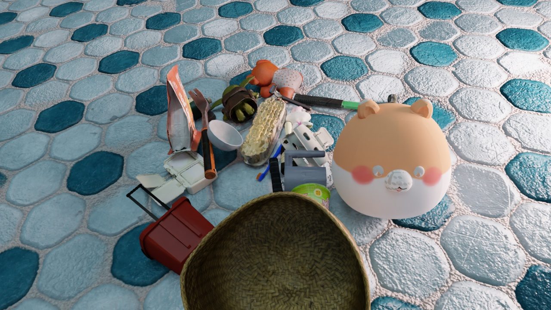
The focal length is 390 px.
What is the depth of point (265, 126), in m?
1.14
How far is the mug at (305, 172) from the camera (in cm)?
99.3
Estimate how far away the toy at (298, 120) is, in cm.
120.3
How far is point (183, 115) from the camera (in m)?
1.07
